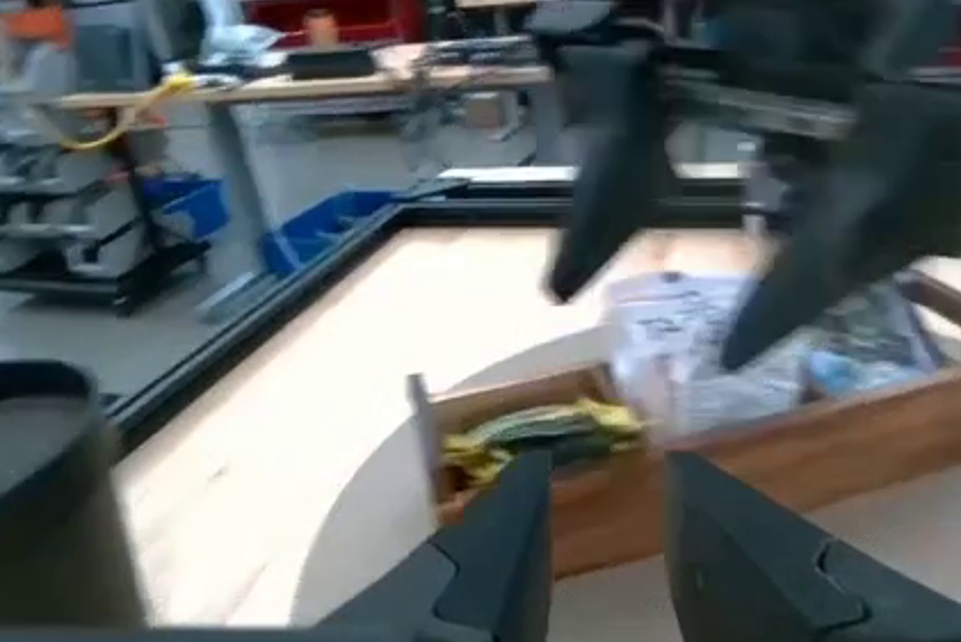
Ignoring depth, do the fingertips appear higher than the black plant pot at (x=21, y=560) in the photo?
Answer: yes
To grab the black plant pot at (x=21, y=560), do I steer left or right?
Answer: left
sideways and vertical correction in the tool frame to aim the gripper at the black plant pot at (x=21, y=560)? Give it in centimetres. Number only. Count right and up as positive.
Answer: [-16.7, -7.7]
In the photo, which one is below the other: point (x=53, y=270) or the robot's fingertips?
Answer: the robot's fingertips
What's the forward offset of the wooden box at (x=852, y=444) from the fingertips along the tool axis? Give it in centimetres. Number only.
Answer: 17.0
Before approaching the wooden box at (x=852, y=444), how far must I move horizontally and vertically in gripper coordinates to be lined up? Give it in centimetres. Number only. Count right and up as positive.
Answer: [11.4, -7.8]
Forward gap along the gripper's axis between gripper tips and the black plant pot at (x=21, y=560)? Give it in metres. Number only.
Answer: 0.089
